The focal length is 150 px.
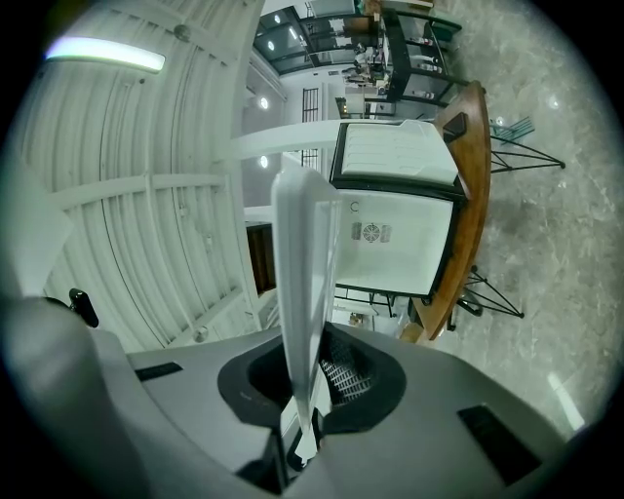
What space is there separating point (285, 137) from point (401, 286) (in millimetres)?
1598

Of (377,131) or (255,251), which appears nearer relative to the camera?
(377,131)

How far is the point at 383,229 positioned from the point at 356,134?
1.438ft

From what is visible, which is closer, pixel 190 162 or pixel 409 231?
pixel 409 231

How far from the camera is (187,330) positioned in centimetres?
127.9

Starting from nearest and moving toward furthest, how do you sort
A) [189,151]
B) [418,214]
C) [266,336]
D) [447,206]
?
[266,336] → [447,206] → [418,214] → [189,151]

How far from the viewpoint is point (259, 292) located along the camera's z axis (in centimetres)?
252.2

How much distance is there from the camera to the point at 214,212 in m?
1.700

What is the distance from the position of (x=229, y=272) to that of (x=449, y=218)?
2432 mm

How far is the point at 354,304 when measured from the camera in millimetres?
3629

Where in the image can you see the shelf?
(303, 292)

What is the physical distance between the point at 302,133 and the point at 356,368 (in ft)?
5.439

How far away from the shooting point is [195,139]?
1190mm

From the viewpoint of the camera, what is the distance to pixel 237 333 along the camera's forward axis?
7.045ft

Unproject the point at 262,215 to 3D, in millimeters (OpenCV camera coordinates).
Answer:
(-853, -549, 2358)

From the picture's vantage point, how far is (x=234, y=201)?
1.710 metres

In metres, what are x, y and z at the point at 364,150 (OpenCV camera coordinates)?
(0.186, -0.363, 0.470)

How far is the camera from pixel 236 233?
1816 mm
